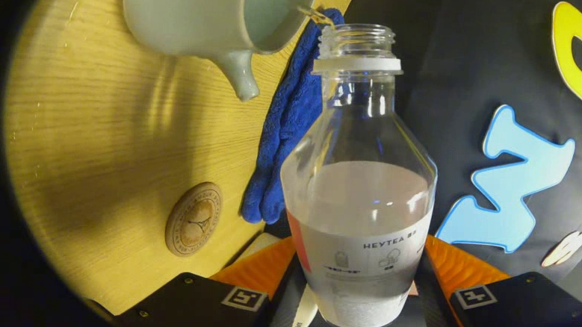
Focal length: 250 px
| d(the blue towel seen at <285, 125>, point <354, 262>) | 257 mm. |
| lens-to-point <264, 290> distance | 85 mm. |
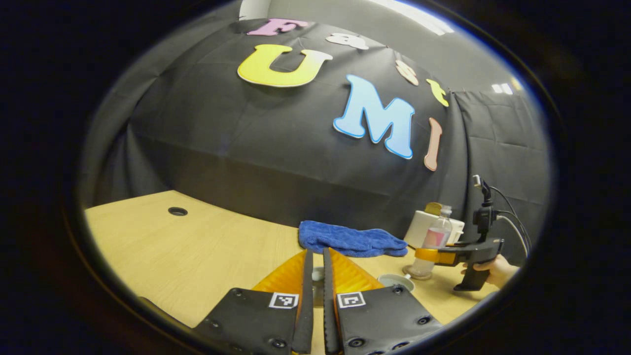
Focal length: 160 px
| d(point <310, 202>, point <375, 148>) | 334 mm. |
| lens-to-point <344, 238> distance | 425 mm. |
